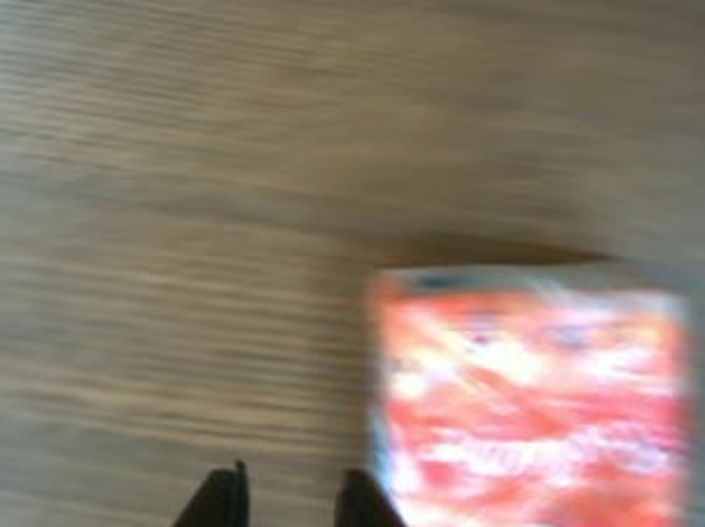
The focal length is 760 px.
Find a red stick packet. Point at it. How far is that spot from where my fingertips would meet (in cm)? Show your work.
Where the fingertips would meet: pixel (289, 504), depth: about 9.5 cm
Red stick packet: pixel (528, 425), depth: about 13.9 cm
Forward = object depth - fingertip depth = 13.9 - 9.5 = 4.4 cm
Right of the fingertips: about 4.4 cm
Down from the fingertips: about 0.2 cm
Total distance = sqrt(forward^2 + right^2 + down^2) = sqrt(4.4^2 + 4.4^2 + 0.2^2) = 6.2 cm
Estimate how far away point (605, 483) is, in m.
0.141
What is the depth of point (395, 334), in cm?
13.8
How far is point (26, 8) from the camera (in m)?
0.156
